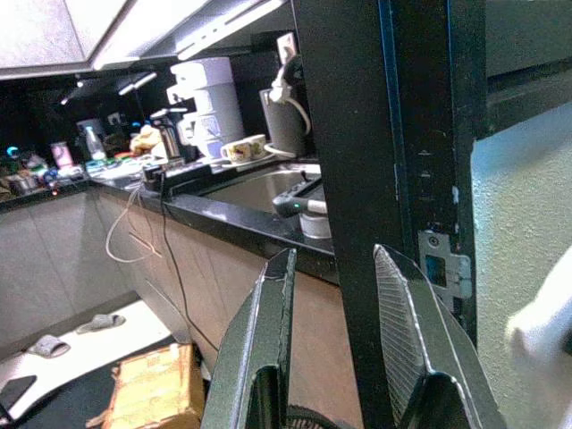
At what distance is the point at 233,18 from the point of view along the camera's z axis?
0.93 m

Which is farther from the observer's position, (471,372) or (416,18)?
(416,18)

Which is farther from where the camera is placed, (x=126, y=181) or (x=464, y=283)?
(x=126, y=181)

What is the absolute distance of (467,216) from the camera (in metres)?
0.27

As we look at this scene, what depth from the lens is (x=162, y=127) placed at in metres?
1.31

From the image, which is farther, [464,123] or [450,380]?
[464,123]

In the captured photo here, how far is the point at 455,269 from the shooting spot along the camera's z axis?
0.28 m

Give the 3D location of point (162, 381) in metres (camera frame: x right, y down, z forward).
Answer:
(-0.429, 0.560, 1.227)

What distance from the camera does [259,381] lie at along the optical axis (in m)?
0.07

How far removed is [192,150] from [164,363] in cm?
77.5

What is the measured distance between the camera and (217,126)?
4.085ft

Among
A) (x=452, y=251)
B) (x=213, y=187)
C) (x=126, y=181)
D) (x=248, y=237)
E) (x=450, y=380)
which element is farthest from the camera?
(x=126, y=181)

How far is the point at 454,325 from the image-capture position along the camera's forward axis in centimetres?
7.5

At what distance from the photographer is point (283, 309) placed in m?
0.08

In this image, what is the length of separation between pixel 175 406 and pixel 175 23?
44.04 inches

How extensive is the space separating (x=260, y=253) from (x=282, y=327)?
1.915 ft

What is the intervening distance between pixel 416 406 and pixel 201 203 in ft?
2.75

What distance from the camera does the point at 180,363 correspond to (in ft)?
4.24

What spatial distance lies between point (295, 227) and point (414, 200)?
1.113 ft

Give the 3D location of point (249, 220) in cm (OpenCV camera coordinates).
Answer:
(-7.3, 0.8, 68.6)

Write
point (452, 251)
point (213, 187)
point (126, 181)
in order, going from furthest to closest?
1. point (126, 181)
2. point (213, 187)
3. point (452, 251)

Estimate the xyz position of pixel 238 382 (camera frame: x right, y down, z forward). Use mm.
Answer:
(-9, 30, 64)

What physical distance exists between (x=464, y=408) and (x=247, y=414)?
37mm
